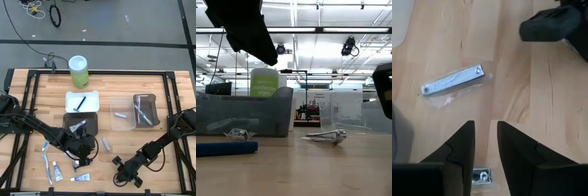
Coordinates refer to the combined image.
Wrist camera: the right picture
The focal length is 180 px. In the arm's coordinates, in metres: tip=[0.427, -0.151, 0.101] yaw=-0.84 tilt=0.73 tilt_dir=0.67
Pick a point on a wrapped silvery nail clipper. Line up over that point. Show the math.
Wrapped silvery nail clipper: at (453, 80)
Spot straight below the gripper: (474, 149)
Offset right in the picture ≈ -0.028 m
Offset up in the picture ≈ 0.080 m
Picture right, in the arm's axes = (cos(yaw), sin(yaw)) = (cos(-0.84), sin(-0.84)) = (0.667, -0.745)
Picture up, in the arm's axes = (-sin(yaw), cos(yaw)) = (0.745, 0.667)
Move = offset right × picture right + offset up × picture up = -0.028 × (0.667, -0.745) + 0.080 × (0.745, 0.667) = (0.041, 0.074) m
New position = tip + move = (0.427, -0.151) + (0.041, 0.074) = (0.468, -0.077) m
Length of the move = √(0.041² + 0.074²) = 0.085 m
Lined up before moving (within 0.02 m)? 0.085 ≥ 0.02, so no
